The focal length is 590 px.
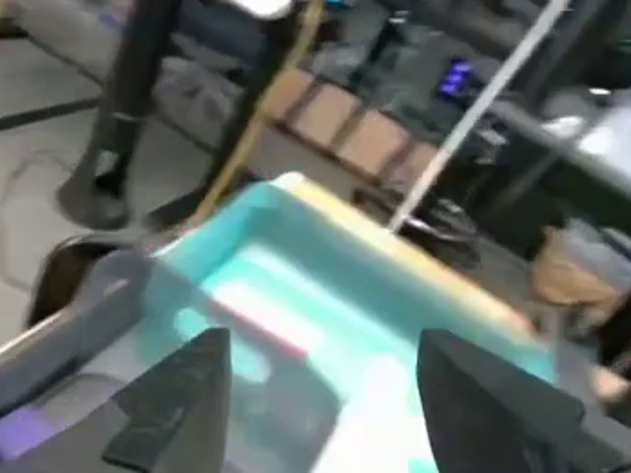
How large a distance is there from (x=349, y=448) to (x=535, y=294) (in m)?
2.74

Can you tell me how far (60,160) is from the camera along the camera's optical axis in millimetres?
1966

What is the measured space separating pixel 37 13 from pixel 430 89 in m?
2.04

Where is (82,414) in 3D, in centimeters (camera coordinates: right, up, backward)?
(-12.1, -9.2, -28.9)

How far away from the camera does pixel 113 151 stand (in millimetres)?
1635

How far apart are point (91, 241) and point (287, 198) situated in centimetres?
16.5

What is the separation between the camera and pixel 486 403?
0.08 m

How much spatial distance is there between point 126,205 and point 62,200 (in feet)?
0.63

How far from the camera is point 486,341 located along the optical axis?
457 millimetres

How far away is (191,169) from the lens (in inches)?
89.17

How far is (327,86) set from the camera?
3.15m

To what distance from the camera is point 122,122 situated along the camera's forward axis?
1.58 m

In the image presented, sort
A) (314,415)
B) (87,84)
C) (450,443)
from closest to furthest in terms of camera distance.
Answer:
1. (450,443)
2. (314,415)
3. (87,84)

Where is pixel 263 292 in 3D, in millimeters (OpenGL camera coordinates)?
(-41, -43, -450)

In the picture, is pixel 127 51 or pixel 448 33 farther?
pixel 448 33

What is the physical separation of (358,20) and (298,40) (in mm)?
1376

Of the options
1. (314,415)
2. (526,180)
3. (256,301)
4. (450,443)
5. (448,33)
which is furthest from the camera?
(448,33)

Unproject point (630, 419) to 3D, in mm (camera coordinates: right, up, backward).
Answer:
(247, -145, -484)

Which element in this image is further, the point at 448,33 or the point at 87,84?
the point at 448,33

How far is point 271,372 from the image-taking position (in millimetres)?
291

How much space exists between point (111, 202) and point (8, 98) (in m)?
0.75

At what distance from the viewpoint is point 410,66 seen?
3.17 metres
